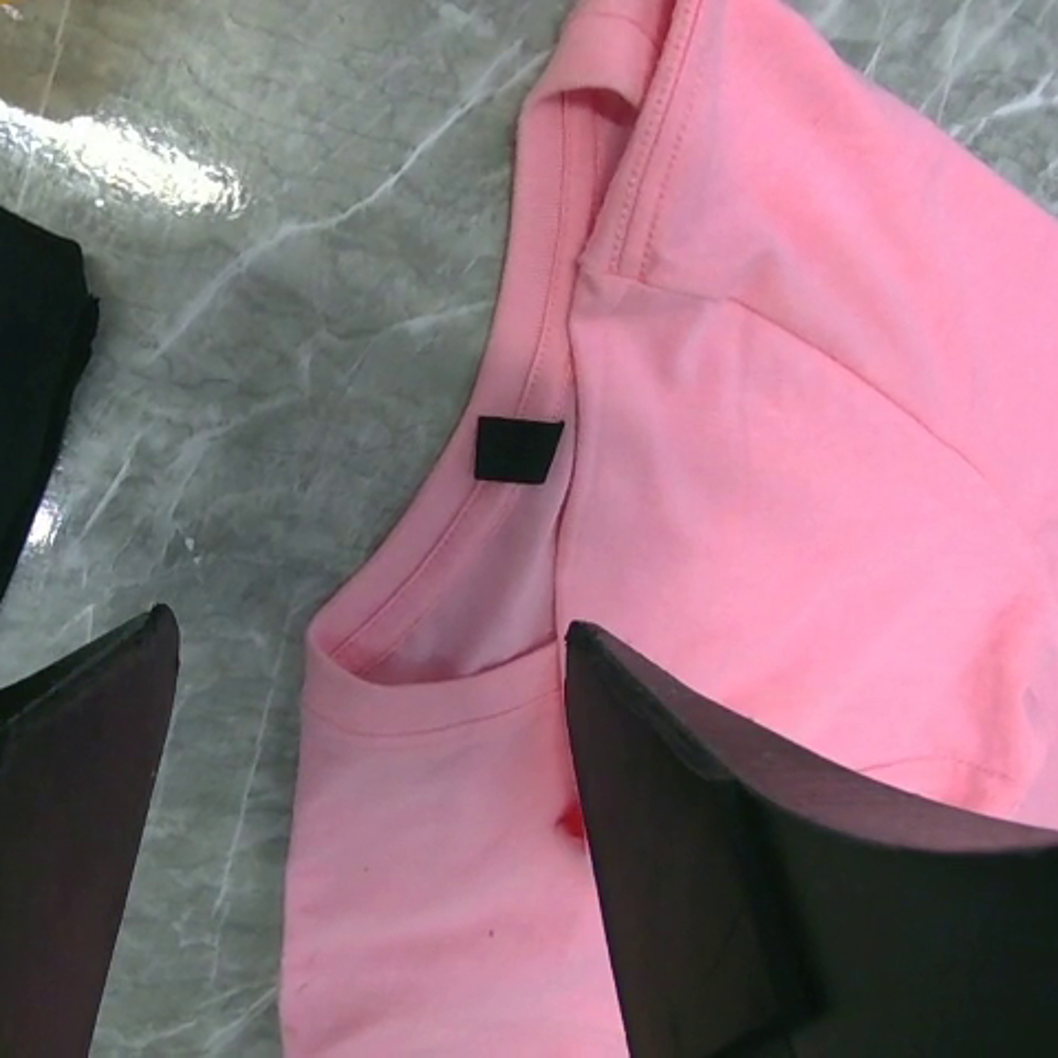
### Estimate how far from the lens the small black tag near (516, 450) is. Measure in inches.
It's about 8.4 inches away.

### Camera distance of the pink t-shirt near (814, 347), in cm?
I'd estimate 22.7 centimeters.

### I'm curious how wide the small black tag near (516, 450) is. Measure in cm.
It's about 1.9 centimeters across.

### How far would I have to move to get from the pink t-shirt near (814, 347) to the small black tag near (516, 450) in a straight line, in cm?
The distance is about 8.7 centimeters.

